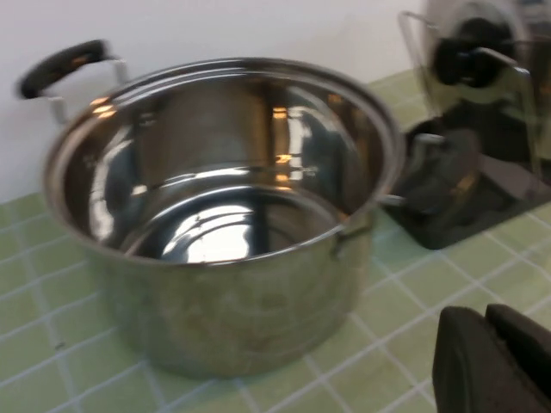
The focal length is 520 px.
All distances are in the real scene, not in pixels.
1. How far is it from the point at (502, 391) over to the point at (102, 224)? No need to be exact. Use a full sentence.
The actual distance between the point at (502, 391) and the point at (102, 224) is close to 37 cm.
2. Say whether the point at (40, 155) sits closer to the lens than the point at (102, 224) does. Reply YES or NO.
NO
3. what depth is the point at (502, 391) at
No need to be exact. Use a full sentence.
The estimated depth of the point at (502, 391) from the camera is 8 cm.
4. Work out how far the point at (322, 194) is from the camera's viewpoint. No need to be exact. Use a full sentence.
In camera coordinates, the point at (322, 194) has a depth of 47 cm.
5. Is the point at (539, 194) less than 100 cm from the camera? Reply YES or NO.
YES
